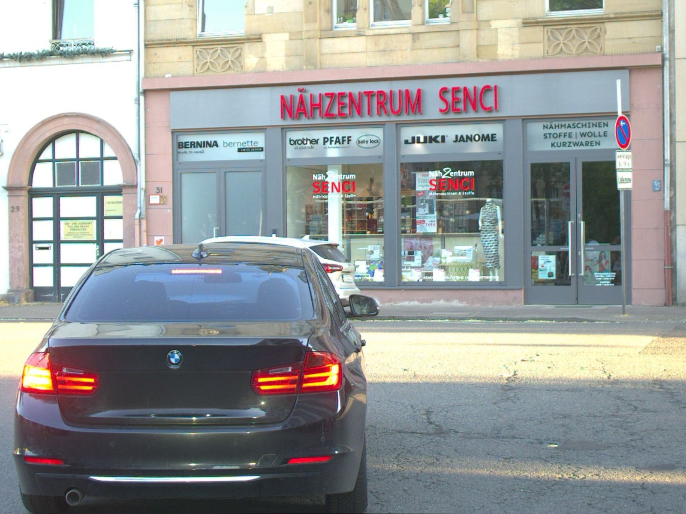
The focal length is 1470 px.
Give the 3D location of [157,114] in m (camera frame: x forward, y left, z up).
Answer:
(30.25, 3.81, 2.93)

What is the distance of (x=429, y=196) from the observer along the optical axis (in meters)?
29.1

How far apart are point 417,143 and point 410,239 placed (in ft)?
6.09

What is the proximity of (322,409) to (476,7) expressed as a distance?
2212cm

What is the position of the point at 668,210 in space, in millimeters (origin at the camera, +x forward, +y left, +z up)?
(26995, -5970, 852)

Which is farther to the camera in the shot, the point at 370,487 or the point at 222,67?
the point at 222,67

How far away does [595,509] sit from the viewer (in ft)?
26.1

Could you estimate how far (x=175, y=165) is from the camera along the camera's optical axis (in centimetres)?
3018

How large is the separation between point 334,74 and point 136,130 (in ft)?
15.0

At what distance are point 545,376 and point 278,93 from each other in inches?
647

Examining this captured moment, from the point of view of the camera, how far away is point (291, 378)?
680 cm

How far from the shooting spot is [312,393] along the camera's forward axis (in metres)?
6.78

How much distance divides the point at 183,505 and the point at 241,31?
23826mm

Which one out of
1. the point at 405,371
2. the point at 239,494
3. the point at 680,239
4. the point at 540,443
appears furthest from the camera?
the point at 680,239

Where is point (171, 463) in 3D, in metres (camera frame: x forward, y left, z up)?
(6.79, 0.79, -0.95)

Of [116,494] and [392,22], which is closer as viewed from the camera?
[116,494]

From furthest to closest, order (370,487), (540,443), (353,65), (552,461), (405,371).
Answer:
1. (353,65)
2. (405,371)
3. (540,443)
4. (552,461)
5. (370,487)

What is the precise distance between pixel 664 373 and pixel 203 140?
1759 cm

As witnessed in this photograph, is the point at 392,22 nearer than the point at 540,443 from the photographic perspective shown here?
No

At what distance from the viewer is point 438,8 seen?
28545 millimetres

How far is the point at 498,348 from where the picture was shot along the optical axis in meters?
16.9

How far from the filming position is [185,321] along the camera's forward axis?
272 inches

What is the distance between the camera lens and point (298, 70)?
2913 centimetres
